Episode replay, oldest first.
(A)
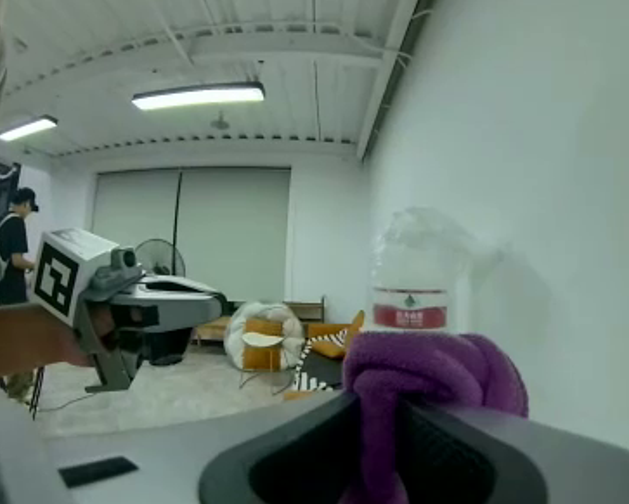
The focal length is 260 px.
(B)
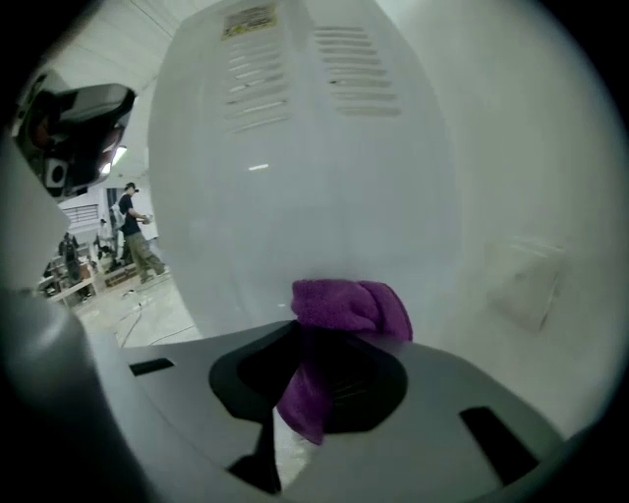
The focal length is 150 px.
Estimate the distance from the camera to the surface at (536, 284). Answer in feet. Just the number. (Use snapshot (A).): 1.4
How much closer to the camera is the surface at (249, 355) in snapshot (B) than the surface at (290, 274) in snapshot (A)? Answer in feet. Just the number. 10.7
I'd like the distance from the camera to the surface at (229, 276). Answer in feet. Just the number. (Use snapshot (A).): 11.7
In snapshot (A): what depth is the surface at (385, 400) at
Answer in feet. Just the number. 0.3
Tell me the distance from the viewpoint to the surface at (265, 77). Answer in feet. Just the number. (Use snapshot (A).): 7.1
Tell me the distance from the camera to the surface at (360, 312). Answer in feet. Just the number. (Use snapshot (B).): 0.3
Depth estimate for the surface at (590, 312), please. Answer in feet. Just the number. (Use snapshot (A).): 0.9
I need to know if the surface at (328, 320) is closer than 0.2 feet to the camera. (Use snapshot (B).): no
